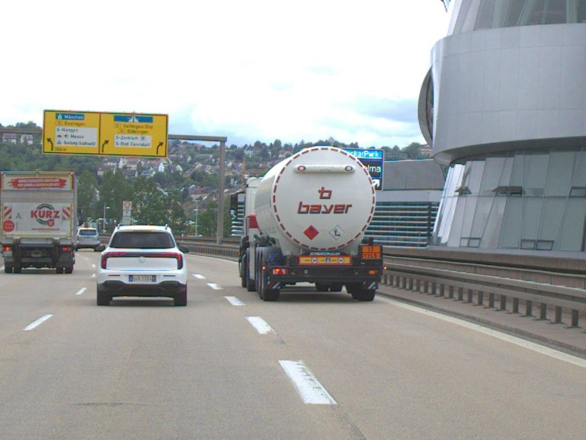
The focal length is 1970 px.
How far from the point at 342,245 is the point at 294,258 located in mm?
1211

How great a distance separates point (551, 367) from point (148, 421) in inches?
319

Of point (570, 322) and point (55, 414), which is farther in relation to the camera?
point (570, 322)

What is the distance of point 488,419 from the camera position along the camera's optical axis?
53.9 ft

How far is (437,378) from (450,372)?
3.12 feet

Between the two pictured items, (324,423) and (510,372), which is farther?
(510,372)

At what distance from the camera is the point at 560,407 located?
17606 millimetres

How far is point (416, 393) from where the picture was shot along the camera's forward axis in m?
19.0

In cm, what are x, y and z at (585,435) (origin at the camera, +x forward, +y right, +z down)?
(1520, 224, 164)

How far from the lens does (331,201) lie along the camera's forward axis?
41905mm

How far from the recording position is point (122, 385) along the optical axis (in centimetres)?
1930

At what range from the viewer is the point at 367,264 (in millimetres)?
41723

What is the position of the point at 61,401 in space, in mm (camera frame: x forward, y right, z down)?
(17625, -2080, 1621)

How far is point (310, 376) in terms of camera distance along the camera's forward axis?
68.7ft

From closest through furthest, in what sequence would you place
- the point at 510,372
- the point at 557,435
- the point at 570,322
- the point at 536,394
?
1. the point at 557,435
2. the point at 536,394
3. the point at 510,372
4. the point at 570,322

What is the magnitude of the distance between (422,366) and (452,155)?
174ft

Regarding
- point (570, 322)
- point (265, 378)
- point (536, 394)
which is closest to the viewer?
point (536, 394)

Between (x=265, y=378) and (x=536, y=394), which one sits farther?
(x=265, y=378)

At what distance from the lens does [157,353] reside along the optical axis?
2419 centimetres

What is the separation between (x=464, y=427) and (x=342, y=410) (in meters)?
1.60

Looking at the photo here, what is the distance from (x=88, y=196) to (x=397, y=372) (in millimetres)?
46567

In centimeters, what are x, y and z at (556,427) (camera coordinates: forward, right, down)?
(1579, 211, 165)

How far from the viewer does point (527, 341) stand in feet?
91.6
